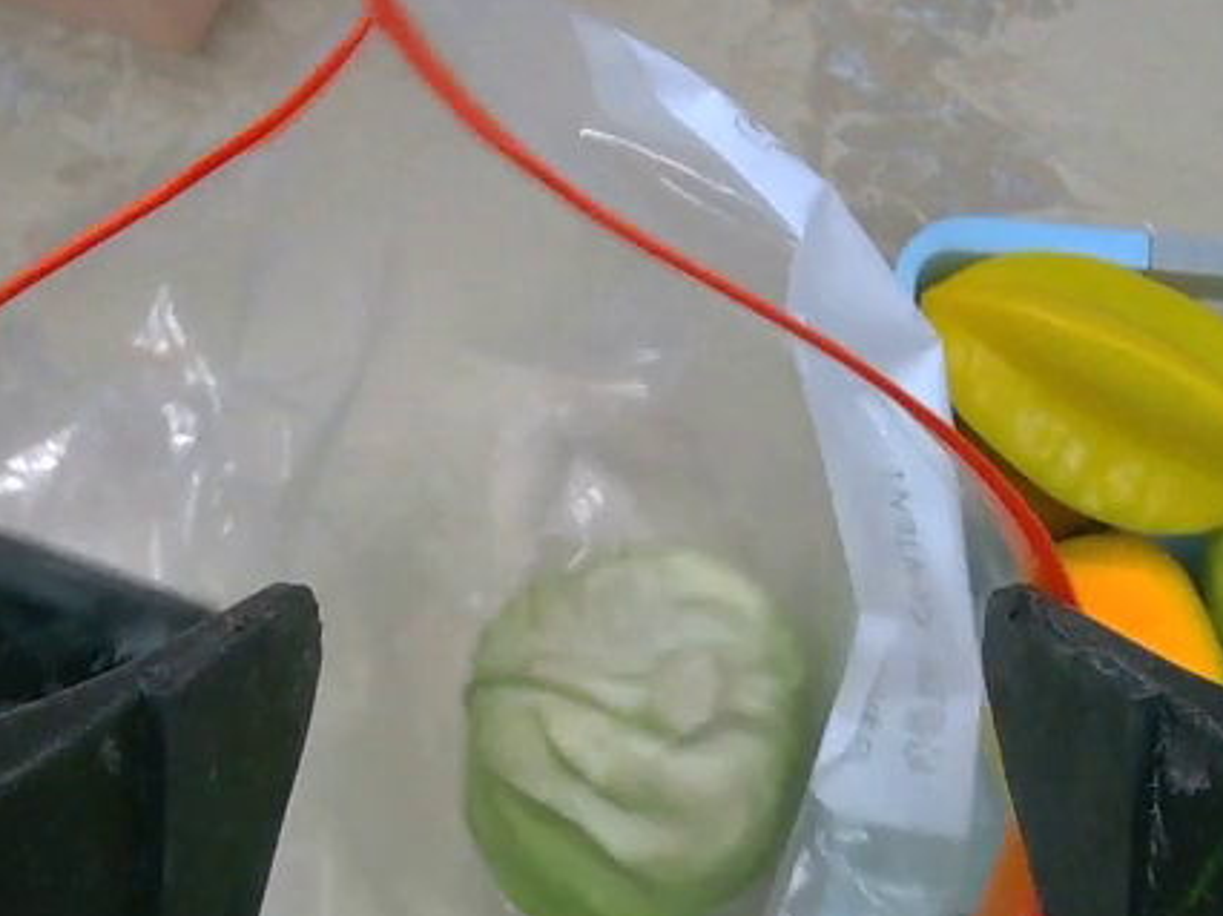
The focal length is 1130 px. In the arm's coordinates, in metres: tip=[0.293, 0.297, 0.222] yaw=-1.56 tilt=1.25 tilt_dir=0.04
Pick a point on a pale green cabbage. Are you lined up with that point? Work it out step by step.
Pale green cabbage: at (641, 719)
Spot straight below the gripper: (699, 738)
Offset right in the picture ≈ -0.013 m
Offset up in the picture ≈ 0.004 m
Picture right, in the arm's axes = (cos(yaw), sin(yaw)) = (cos(-1.56), sin(-1.56)) = (0.011, -1.000)
Picture up, in the arm's axes = (-sin(yaw), cos(yaw)) = (1.000, 0.011)
Move = offset right × picture right + offset up × picture up = -0.013 × (0.011, -1.000) + 0.004 × (1.000, 0.011) = (0.004, 0.013) m
New position = tip + move = (0.293, 0.297) + (0.004, 0.013) = (0.297, 0.310) m
Length of the move = √(0.004² + 0.013²) = 0.014 m
Lined up (within 0.02 m)? 0.014 < 0.02, so yes
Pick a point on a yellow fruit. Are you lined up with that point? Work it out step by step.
Yellow fruit: at (1132, 403)
Spot straight below the gripper: (699, 738)
Offset right in the picture ≈ 0.107 m
Offset up in the picture ≈ 0.078 m
Picture right, in the arm's axes = (cos(yaw), sin(yaw)) = (cos(-1.56), sin(-1.56)) = (0.011, -1.000)
Picture up, in the arm's axes = (-sin(yaw), cos(yaw)) = (1.000, 0.011)
Move = offset right × picture right + offset up × picture up = 0.107 × (0.011, -1.000) + 0.078 × (1.000, 0.011) = (0.079, -0.106) m
New position = tip + move = (0.293, 0.297) + (0.079, -0.106) = (0.372, 0.191) m
Length of the move = √(0.079² + (-0.106)²) = 0.132 m
Lined up (within 0.02 m)? 0.132 ≥ 0.02, so no
